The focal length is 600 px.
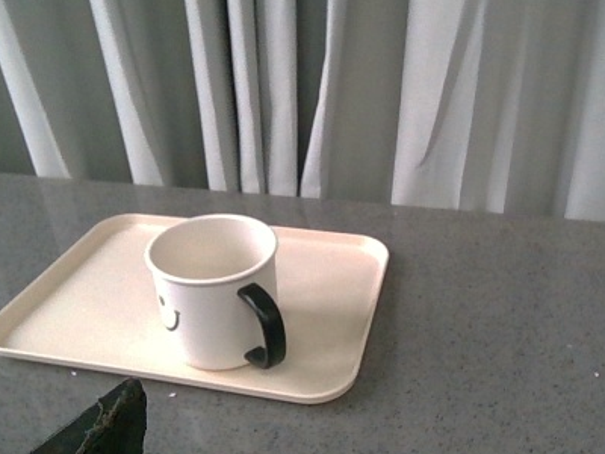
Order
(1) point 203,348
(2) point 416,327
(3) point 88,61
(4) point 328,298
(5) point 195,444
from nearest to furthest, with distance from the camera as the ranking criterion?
1. (5) point 195,444
2. (1) point 203,348
3. (2) point 416,327
4. (4) point 328,298
5. (3) point 88,61

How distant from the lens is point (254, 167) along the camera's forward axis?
0.70 metres

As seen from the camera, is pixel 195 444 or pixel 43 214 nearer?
pixel 195 444

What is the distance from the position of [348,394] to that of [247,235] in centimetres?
14.5

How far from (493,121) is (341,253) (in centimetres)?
20.3

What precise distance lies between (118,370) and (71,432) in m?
0.39

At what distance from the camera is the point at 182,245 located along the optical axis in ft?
1.56

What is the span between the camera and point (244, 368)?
451 mm

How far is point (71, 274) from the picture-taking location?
22.80 inches

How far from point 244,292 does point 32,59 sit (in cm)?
45.3

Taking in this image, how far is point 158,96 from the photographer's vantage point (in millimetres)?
710

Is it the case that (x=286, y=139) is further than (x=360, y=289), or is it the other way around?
(x=286, y=139)

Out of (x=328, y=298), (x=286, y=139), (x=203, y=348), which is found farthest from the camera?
(x=286, y=139)

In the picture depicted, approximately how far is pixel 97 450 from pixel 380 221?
577 mm

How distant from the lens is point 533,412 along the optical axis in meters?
0.40

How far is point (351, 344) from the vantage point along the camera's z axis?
0.47m

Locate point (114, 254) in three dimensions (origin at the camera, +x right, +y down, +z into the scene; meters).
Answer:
(-0.185, 0.029, 0.607)

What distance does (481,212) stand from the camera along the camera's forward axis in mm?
655

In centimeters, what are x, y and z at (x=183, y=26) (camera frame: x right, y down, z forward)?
(-12.5, -21.2, 66.2)

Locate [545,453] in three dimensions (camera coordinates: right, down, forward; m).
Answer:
(0.155, 0.145, 0.366)

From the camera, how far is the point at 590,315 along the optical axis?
48.6 centimetres

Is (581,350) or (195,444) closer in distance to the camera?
(195,444)

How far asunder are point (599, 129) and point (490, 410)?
32.3 centimetres
